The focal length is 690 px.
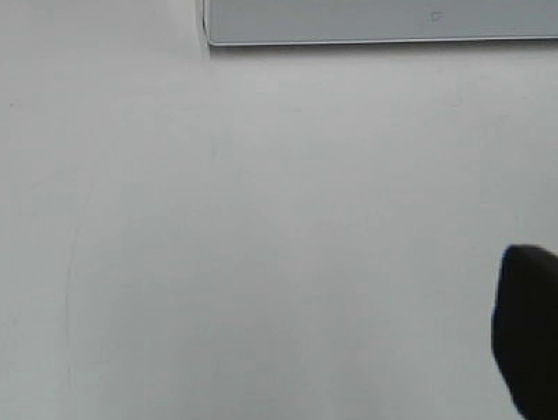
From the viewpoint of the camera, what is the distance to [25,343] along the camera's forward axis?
0.376m

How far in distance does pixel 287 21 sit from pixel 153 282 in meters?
0.226

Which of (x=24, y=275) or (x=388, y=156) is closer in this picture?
(x=24, y=275)

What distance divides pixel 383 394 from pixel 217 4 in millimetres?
284

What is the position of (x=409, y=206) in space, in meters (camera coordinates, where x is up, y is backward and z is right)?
(0.003, -0.461, 0.085)

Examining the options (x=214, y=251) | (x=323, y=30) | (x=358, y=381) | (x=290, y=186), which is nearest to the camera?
(x=358, y=381)

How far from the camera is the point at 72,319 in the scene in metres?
0.387

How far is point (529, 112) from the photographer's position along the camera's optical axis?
0.527m

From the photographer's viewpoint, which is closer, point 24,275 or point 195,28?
point 24,275

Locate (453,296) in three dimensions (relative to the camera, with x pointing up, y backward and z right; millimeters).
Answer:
(-50, -423, 103)

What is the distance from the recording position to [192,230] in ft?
1.419

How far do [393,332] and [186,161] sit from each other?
0.174 meters

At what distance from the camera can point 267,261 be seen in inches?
16.71

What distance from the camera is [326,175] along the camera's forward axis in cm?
47.0

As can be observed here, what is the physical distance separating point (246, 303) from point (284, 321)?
0.079 ft

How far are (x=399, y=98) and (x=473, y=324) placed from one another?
0.186 m

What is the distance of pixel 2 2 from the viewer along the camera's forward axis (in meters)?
0.547

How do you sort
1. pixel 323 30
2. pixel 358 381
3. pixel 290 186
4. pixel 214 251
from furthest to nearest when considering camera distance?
pixel 323 30 → pixel 290 186 → pixel 214 251 → pixel 358 381

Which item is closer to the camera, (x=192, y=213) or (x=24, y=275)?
(x=24, y=275)

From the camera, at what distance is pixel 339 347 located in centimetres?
39.6

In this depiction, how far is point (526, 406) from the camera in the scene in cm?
12.0

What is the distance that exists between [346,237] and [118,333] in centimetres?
15.2

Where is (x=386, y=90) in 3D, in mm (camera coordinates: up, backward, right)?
(91, -527, 82)
